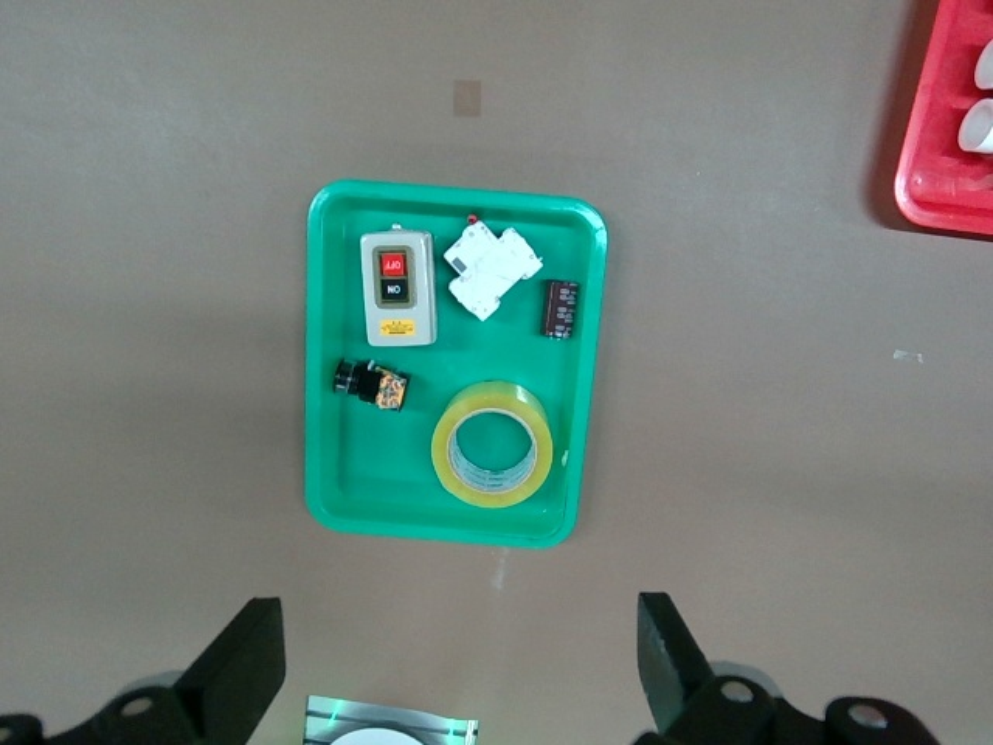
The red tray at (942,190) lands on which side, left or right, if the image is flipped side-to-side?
left
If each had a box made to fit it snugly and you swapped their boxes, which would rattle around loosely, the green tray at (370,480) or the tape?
the tape
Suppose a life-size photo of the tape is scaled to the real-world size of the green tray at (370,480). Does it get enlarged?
yes
